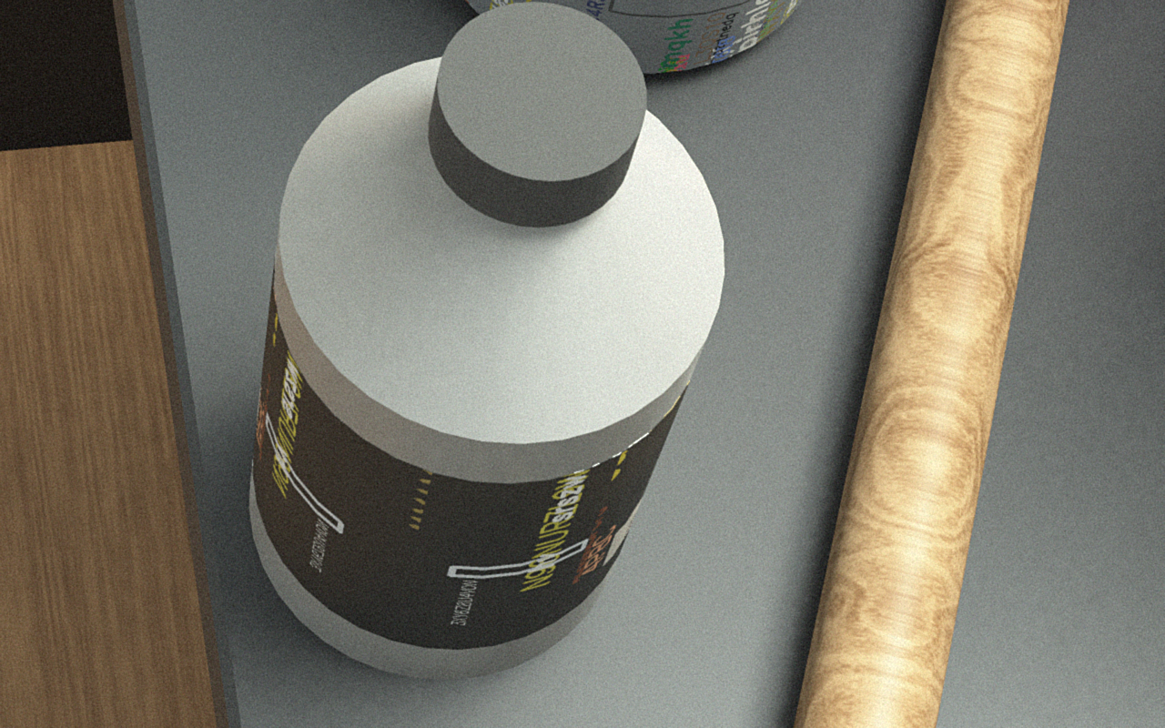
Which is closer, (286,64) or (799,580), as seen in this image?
(799,580)

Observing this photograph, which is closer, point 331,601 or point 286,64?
point 331,601

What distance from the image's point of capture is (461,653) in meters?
0.496

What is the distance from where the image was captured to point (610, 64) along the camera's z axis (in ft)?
1.318

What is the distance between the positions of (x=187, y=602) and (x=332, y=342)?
904 mm

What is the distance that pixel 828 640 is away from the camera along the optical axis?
1.641 feet

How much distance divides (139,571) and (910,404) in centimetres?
83.9

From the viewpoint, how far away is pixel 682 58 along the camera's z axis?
564 millimetres

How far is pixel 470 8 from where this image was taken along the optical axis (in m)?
0.574

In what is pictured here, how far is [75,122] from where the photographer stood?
139.0cm

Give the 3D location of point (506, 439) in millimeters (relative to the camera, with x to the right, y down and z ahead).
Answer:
(-11, 11, 420)

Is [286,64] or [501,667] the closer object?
[501,667]

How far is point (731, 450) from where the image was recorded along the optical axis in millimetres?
537

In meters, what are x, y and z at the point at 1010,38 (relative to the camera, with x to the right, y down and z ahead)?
(0.085, -0.065, 0.560)

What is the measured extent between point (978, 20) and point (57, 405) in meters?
0.850

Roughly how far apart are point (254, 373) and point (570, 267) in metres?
0.134

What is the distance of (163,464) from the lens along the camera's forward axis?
1336mm
